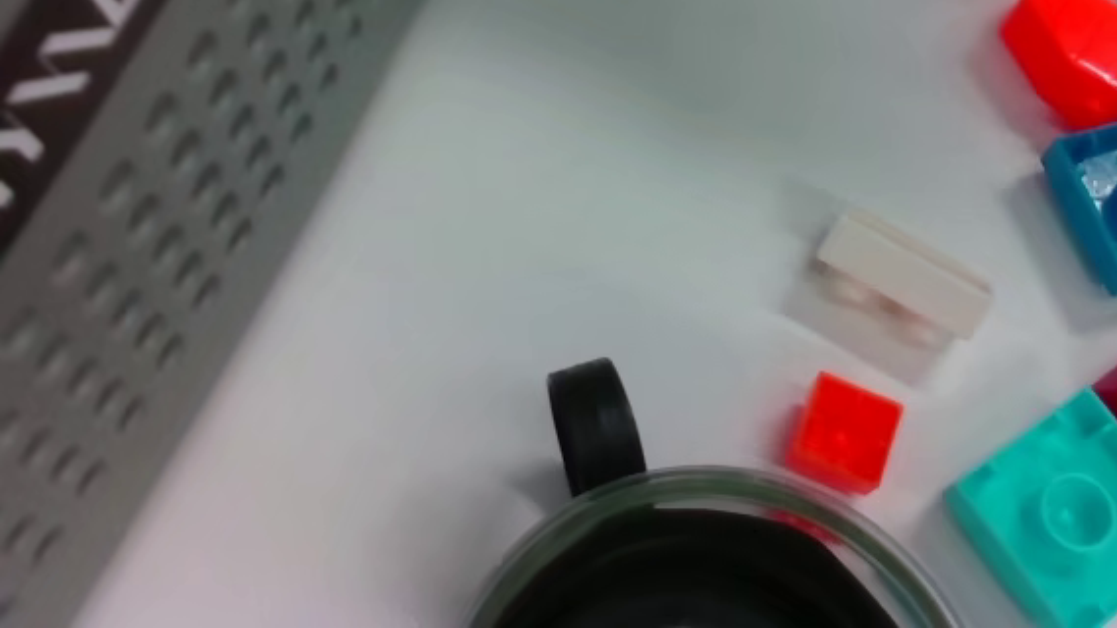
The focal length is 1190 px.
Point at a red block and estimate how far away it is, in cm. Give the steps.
Pixel: (1092, 57)
Opposite edges: (1046, 102), (1112, 3)
Apparent size = √((1112 − 1046)² + (102 − 3)²) = 119 px
Real size ≈ 2.4 cm
Depth = focal length × real size ÷ apparent size = 1190 × 2.4 ÷ 119 = 24.0 cm
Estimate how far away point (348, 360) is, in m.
0.217
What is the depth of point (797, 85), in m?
0.247
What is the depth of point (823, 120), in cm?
24.3
